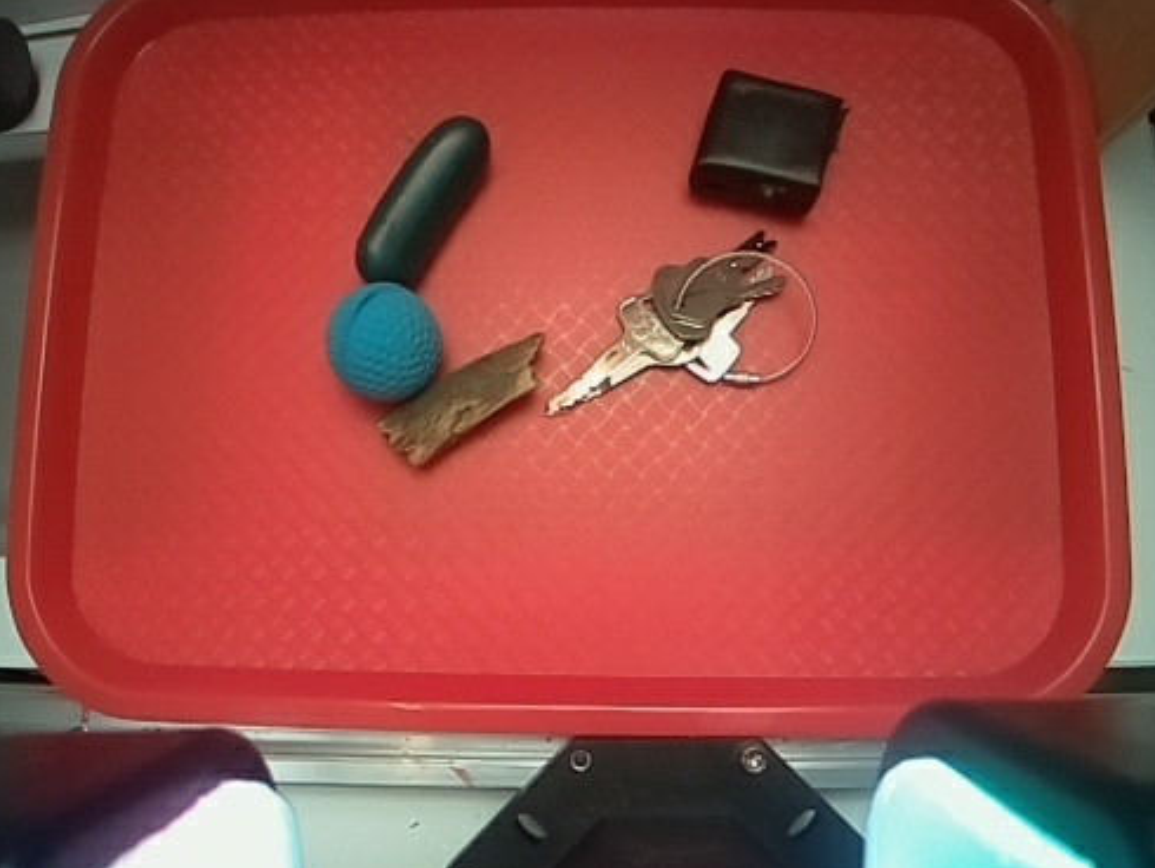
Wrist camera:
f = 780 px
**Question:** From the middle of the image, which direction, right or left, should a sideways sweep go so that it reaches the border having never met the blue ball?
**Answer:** Right

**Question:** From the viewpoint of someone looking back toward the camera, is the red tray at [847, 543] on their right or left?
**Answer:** Left

